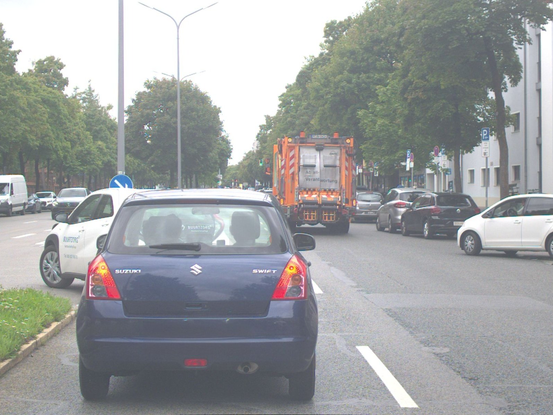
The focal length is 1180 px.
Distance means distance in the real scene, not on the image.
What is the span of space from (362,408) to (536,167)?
57368 mm

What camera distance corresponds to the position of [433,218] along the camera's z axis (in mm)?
36535

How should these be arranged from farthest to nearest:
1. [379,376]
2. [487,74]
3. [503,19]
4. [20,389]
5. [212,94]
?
1. [212,94]
2. [487,74]
3. [503,19]
4. [379,376]
5. [20,389]

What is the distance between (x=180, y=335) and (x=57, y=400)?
1200mm

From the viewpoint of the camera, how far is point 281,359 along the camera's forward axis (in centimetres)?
784

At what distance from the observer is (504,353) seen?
1113 cm

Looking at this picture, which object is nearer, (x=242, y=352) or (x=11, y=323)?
(x=242, y=352)

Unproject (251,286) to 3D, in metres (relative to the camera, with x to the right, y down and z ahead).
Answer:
(-0.17, 0.52, 7.89)

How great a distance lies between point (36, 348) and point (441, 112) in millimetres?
33154

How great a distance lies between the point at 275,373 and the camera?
787cm

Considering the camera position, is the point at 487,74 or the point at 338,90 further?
the point at 338,90

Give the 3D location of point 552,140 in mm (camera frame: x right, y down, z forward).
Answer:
(14362, -3445, 61851)

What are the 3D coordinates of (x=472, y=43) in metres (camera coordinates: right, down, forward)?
(5.90, -4.89, 35.63)

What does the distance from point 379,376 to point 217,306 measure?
237cm

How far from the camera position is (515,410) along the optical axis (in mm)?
8330

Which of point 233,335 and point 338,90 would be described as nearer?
point 233,335

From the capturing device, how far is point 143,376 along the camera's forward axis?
7876 millimetres

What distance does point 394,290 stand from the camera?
58.8 feet

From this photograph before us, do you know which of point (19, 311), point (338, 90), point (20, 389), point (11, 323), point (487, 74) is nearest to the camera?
point (20, 389)

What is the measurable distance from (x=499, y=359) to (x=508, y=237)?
16.7m

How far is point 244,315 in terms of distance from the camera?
7.90m

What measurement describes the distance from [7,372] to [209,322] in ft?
6.93

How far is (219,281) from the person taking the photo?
787 cm
